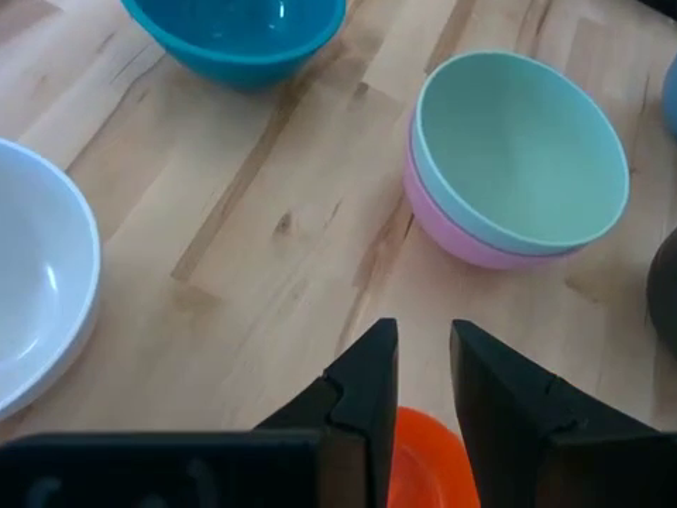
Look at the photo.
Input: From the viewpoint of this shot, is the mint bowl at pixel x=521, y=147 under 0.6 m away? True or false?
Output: true
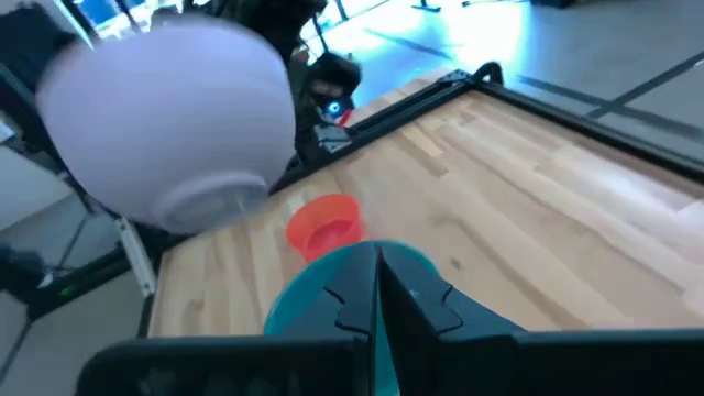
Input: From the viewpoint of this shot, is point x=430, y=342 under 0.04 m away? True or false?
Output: false
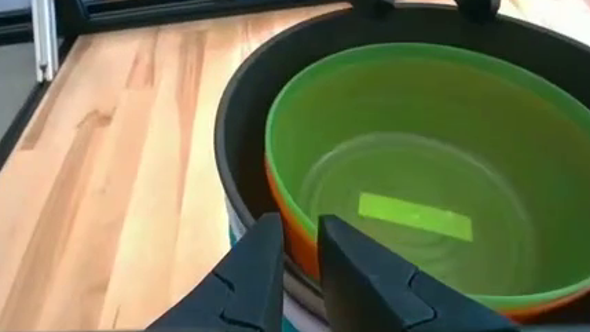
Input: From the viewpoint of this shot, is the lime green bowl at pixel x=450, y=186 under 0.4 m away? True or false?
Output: true
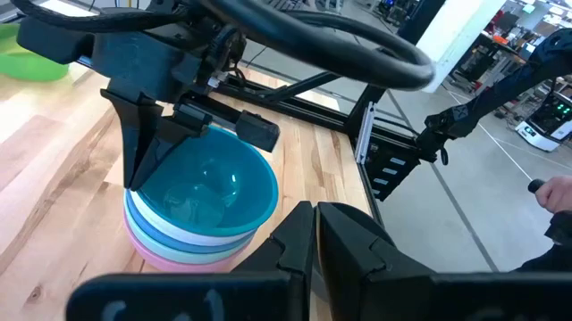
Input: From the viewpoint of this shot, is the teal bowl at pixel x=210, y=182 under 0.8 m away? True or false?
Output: true
